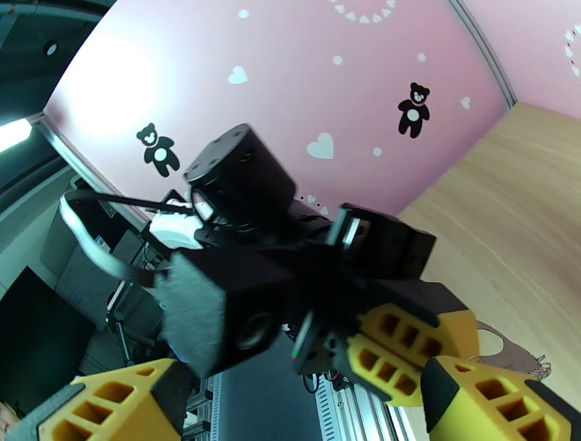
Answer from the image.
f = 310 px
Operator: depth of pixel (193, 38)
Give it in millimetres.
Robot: 589 millimetres
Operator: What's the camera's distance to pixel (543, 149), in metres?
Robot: 0.488 metres
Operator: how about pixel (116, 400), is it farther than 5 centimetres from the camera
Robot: Yes
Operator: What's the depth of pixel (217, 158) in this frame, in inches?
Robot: 7.1 inches
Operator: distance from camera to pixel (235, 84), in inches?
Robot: 25.8 inches
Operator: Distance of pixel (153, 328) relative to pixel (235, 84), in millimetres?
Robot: 2935 millimetres
